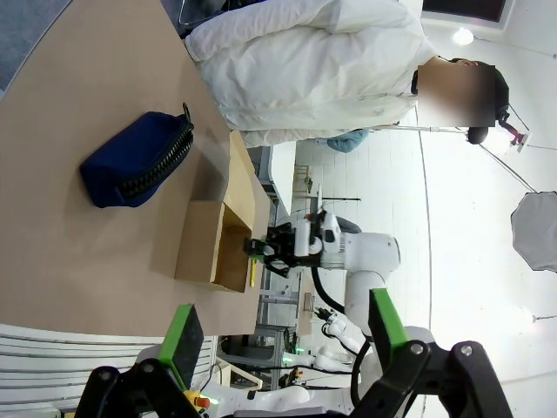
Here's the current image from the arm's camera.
* **the pencil case at (136,162) depth (from camera):** 0.40 meters.
* **the spot at (214,162) or the spot at (439,256) nearer camera:** The spot at (214,162).
* **depth offset the box at (210,253) relative to the spot at (42,47):** 0.38 meters.
